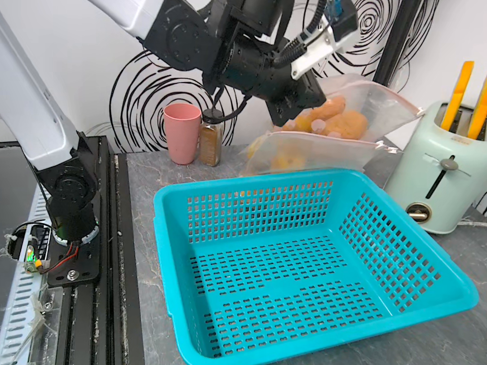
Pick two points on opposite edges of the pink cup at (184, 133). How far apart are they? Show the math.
Physical span ≈ 7.1 cm
Edges: (165, 133), (198, 133)
Apparent span = 198 - 165 = 33 px
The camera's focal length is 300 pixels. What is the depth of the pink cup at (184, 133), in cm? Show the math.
Depth = focal length × physical span / apparent span = 300 × 7.1 / 33 = 64.5 cm
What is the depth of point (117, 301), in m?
0.436
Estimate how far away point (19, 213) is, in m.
0.527
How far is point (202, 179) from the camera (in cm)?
64.6
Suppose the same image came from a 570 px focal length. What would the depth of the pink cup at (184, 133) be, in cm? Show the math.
Depth = focal length × physical span / apparent span = 570 × 7.1 / 33 = 122.6 cm
